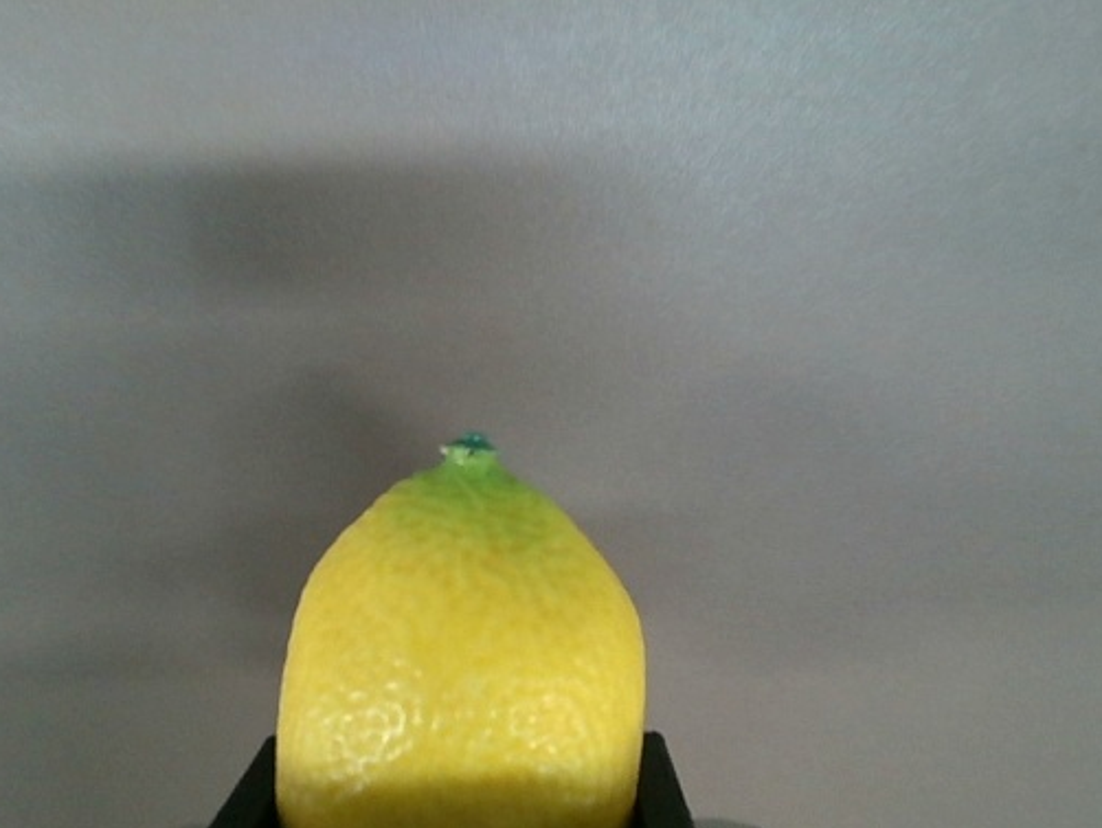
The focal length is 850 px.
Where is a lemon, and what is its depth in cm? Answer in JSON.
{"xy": [459, 717], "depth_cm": 11.6}
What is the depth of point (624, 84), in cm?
19.7
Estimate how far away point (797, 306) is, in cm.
21.4
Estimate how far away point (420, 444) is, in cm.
22.8
